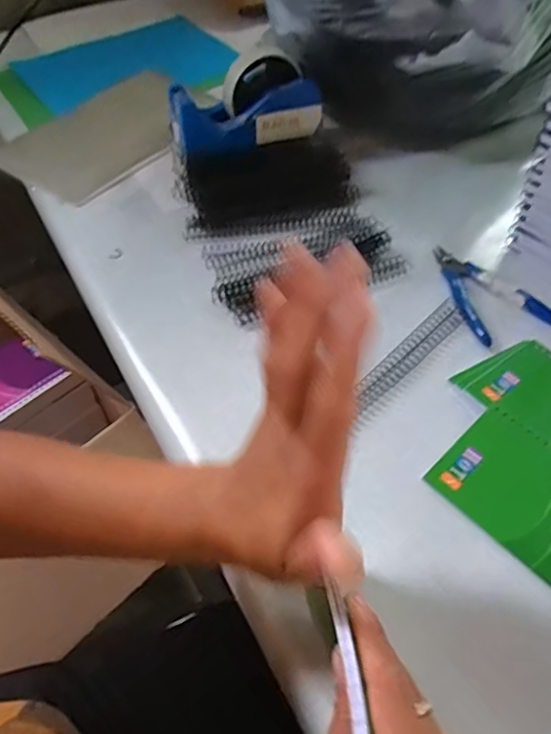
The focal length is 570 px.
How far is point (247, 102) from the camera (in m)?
0.572
